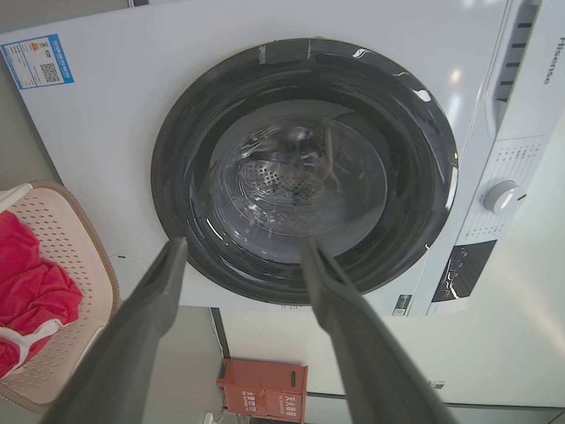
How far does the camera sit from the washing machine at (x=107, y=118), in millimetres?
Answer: 431 millimetres.
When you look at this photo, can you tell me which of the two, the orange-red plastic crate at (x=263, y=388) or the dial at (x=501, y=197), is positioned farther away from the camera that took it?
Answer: The orange-red plastic crate.
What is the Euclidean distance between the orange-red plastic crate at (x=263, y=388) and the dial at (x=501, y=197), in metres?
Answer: 1.685 metres.
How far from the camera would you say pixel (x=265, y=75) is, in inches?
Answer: 14.8 inches.
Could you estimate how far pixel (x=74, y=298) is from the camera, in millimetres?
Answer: 448 millimetres.
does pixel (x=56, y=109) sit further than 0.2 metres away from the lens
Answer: Yes.
